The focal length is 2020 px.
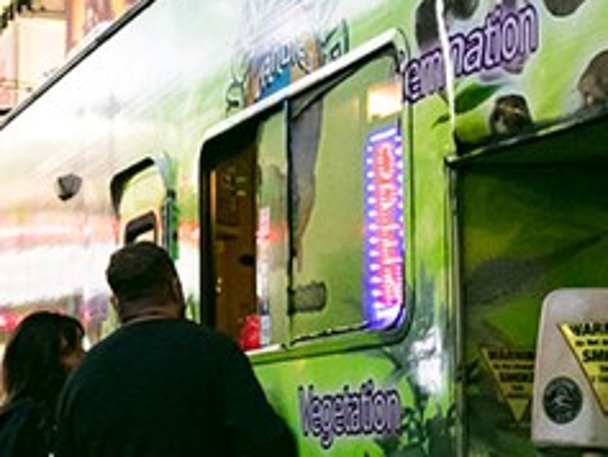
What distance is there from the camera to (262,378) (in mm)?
5595

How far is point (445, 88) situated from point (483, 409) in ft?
2.36

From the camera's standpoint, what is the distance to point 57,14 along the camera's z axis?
3150 inches

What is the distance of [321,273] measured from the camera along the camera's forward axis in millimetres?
5234

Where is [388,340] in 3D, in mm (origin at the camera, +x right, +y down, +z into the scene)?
(197, 260, 4712)

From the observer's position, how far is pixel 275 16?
558cm

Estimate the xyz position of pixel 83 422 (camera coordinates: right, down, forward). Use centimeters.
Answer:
(-57, 50, 523)

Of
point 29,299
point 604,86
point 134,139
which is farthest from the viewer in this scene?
point 29,299

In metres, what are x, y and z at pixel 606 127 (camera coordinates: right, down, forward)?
(0.59, -0.20, 3.97)

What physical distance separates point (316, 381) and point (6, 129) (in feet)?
13.3

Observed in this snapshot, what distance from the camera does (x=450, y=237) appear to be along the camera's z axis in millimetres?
4404

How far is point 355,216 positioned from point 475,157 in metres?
0.70

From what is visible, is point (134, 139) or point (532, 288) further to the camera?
point (134, 139)

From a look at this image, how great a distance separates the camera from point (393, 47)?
15.8 feet

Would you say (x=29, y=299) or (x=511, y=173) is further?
(x=29, y=299)

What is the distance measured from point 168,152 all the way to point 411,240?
6.14 ft

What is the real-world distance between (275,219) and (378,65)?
0.74 m

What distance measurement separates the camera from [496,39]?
431cm

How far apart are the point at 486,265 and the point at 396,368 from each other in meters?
0.43

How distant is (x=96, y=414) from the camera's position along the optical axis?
17.0 ft

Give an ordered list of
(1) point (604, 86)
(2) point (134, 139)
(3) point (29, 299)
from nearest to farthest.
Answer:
(1) point (604, 86) → (2) point (134, 139) → (3) point (29, 299)

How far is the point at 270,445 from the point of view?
5.18 meters

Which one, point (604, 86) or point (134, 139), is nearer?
point (604, 86)
